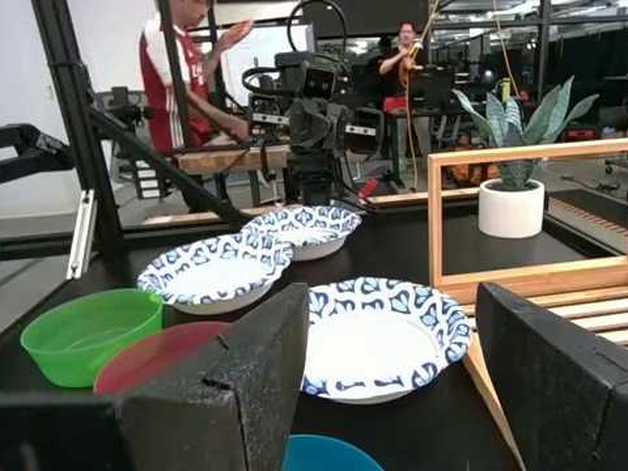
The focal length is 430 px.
What's the straight-line gap from fingertip to the green bowl @ [75, 338]?
about 44.8 cm
Before grasping, in my camera's picture, do I need to go up or down to point straight at the red bowl @ [169, 346]?
down
how far is the red bowl @ [169, 346] in front of gripper along the direction its pointing
about 23.1 cm
Quick one: is the red bowl @ [169, 346] leftward of the tool tip? Yes or no?
yes
